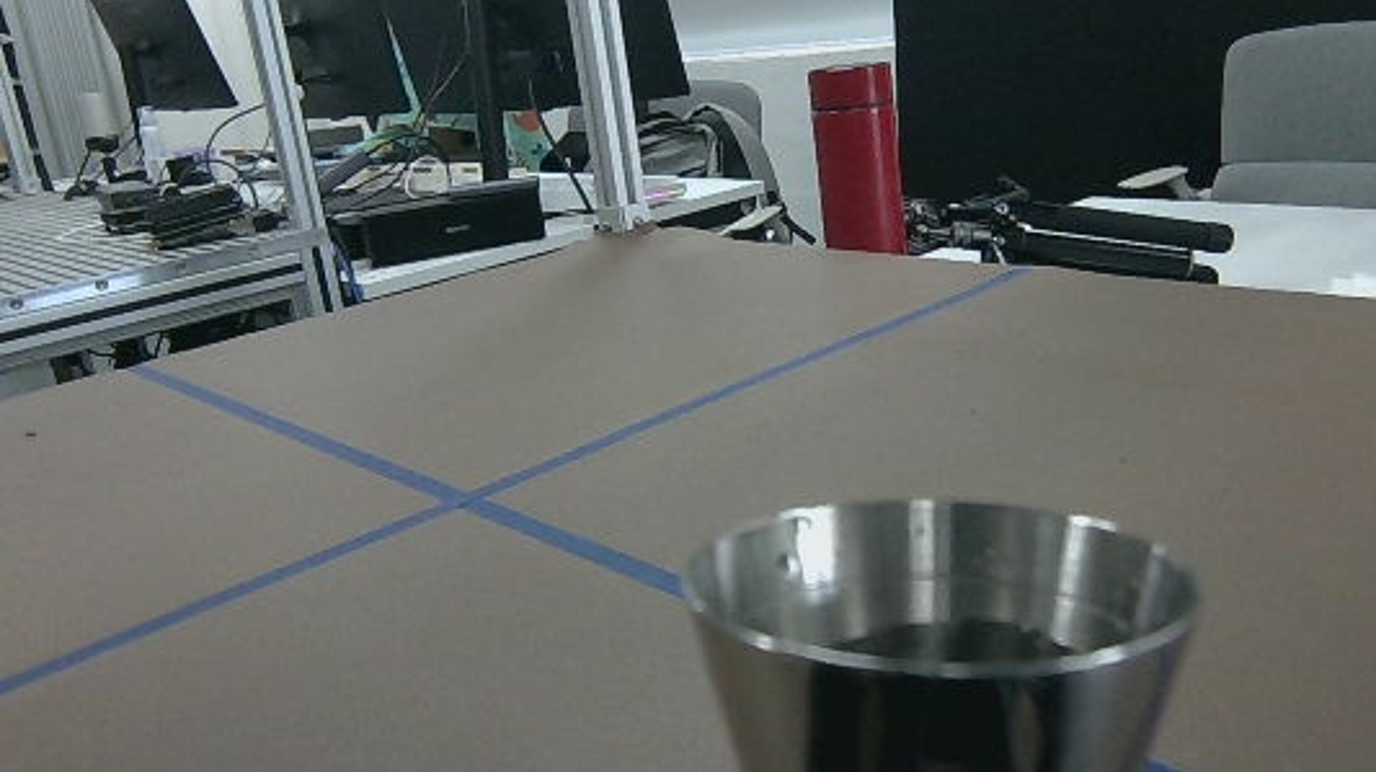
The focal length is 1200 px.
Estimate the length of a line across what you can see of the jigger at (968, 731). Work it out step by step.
Actual size ≈ 6.4 cm
Edge pixels: (731, 731), (1152, 731)
Apparent size = 1152 - 731 = 421 px
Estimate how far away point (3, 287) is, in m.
1.262
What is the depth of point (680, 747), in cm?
30.6
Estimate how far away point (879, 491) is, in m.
0.446
